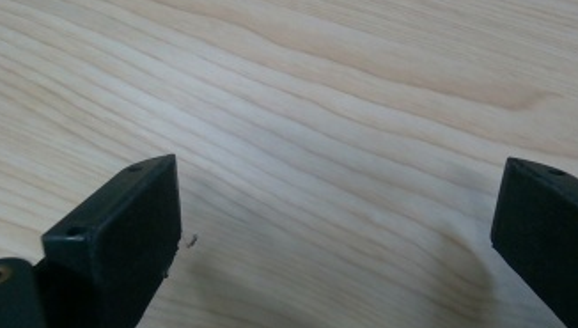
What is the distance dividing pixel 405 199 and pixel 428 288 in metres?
0.026

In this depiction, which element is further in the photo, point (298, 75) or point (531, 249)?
point (298, 75)

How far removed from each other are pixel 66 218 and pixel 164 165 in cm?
2.5

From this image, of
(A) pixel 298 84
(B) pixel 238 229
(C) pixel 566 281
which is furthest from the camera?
(A) pixel 298 84

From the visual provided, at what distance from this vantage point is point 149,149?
0.125 metres

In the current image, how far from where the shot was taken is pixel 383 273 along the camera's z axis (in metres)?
0.105

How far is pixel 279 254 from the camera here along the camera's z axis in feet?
0.355

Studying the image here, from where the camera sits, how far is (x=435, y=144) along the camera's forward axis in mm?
122

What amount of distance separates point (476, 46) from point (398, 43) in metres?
0.029

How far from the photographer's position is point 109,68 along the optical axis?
0.465 ft

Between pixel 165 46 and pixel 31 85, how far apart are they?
1.94 inches

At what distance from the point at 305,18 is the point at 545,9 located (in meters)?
0.095

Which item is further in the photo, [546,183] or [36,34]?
[36,34]

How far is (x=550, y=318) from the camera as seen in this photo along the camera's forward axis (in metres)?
0.098

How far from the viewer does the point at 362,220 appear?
11.2 cm

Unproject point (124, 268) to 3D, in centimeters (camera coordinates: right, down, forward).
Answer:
(-2.9, 1.9, 6.9)

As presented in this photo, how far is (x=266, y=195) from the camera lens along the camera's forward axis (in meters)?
0.116

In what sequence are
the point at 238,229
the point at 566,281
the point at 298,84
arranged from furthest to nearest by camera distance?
the point at 298,84 > the point at 238,229 > the point at 566,281

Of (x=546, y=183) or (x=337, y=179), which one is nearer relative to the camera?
(x=546, y=183)

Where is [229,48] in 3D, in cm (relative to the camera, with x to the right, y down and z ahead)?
(-2.2, -4.3, 14.4)

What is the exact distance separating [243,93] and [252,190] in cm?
3.7

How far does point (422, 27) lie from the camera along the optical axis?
14.6cm

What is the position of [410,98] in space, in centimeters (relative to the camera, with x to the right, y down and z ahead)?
(4.2, -2.3, 13.1)
